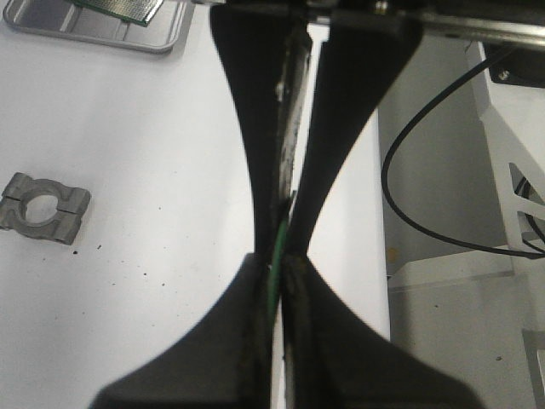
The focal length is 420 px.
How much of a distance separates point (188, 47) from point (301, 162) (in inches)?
5.71

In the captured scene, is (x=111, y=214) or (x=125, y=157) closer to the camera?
(x=111, y=214)

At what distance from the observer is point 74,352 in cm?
25.2

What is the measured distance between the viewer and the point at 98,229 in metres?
0.288

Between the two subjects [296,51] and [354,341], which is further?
[296,51]

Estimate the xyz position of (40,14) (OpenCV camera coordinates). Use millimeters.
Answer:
(-203, -149, 368)

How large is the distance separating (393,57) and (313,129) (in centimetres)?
2.5

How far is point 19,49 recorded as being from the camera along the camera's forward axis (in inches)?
13.78

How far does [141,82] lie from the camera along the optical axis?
351 millimetres

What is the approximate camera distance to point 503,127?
39.3 cm

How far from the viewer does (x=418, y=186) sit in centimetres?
112.9

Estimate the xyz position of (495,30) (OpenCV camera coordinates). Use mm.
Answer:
(53, -37, 100)

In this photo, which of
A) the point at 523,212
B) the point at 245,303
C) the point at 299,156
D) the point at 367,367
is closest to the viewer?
the point at 367,367

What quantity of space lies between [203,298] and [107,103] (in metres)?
0.176

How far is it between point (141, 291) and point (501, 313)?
1.563ft

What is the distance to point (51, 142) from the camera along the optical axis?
31.4 centimetres

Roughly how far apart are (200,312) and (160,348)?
31 mm

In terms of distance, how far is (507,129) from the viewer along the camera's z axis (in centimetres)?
39.1

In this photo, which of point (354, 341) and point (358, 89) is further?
point (358, 89)

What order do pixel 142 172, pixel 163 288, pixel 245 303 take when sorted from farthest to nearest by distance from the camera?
pixel 142 172, pixel 163 288, pixel 245 303

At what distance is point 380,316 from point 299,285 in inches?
8.09

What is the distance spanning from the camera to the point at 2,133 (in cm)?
31.3

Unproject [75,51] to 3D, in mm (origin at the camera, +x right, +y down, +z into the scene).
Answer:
(-168, -114, 357)
